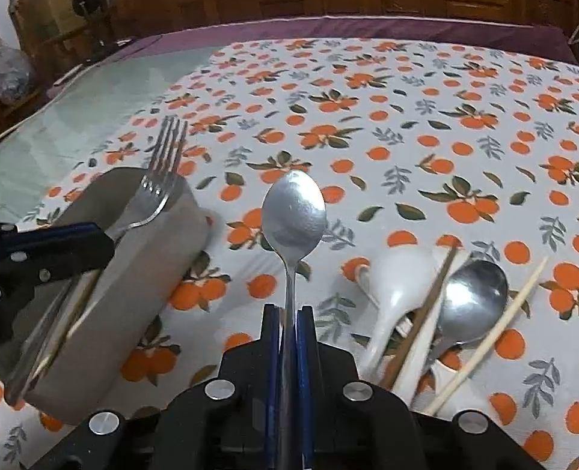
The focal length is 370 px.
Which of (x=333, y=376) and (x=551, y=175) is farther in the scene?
(x=551, y=175)

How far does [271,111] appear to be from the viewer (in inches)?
17.28

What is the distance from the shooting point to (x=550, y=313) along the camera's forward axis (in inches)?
7.62

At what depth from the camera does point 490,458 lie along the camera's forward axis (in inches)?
2.16

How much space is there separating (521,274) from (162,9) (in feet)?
6.05

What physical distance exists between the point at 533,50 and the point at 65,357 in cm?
106.7

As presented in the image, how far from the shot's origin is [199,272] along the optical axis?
28.2 centimetres

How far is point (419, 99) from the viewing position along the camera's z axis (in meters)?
0.40

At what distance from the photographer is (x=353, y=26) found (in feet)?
3.18

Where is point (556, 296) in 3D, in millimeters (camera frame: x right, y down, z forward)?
(179, 42, 199)

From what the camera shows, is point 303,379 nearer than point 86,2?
Yes

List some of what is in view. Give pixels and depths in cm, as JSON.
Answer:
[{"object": "metal spoon", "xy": [294, 212], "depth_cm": 15.5}]

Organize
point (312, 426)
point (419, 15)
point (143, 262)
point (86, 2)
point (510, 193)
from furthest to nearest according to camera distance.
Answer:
point (86, 2) > point (419, 15) > point (510, 193) > point (143, 262) > point (312, 426)

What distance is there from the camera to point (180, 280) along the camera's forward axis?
27.7 centimetres

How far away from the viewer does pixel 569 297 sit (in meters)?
0.20

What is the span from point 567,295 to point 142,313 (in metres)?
0.30

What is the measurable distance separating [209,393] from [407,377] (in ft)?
0.44

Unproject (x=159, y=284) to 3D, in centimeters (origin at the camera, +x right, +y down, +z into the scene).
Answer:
(-9.4, 3.6, 25.6)
